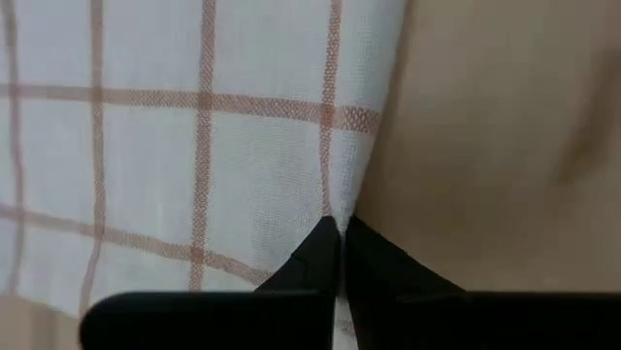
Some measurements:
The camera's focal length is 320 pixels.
the depth at the spot at <70, 138>, in metres? A rough figure will do. Format: JSON -> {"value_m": 0.15}
farther from camera: the spot at <167, 175> or the spot at <598, 101>? Format: JSON -> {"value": "spot at <167, 175>"}
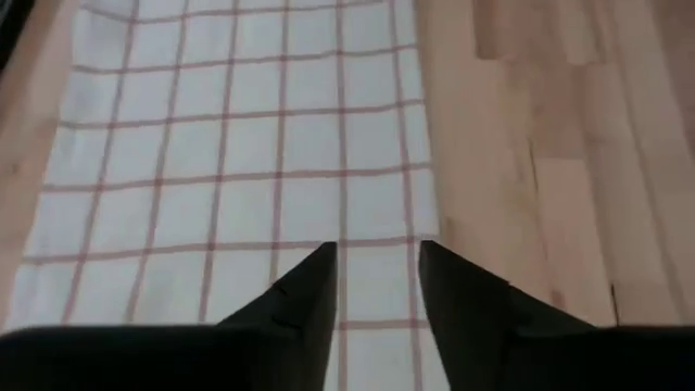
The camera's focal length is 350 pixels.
the depth at the spot at <211, 226>, in metres? A rough figure will do. Format: JSON -> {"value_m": 0.31}
farther from camera: the spot at <577, 149> or the spot at <370, 347>? Format: JSON -> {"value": "spot at <577, 149>"}
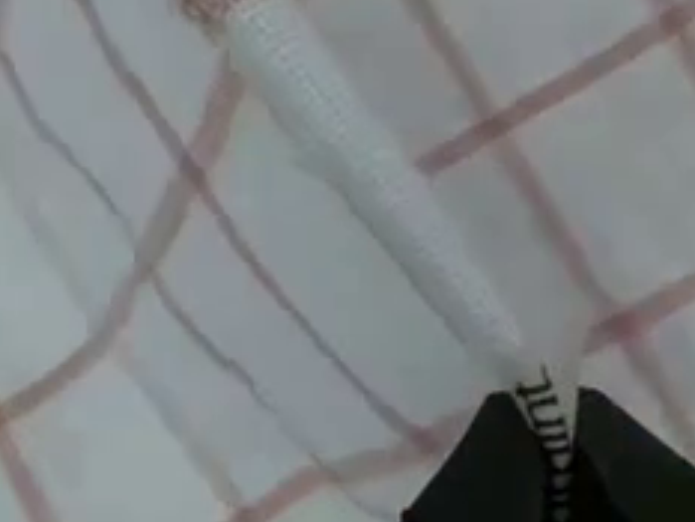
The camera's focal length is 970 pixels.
the depth at the spot at <499, 90>, in metres? A rough figure will do. Format: JSON -> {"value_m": 0.27}
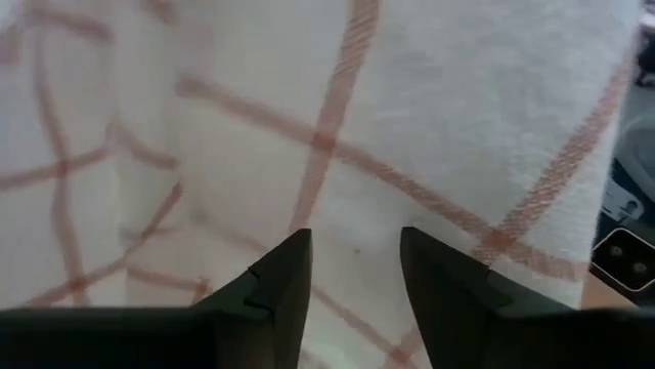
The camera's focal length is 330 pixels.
the depth at the spot at <254, 157>, in metres? A rough figure will do. Format: JSON -> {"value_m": 0.15}
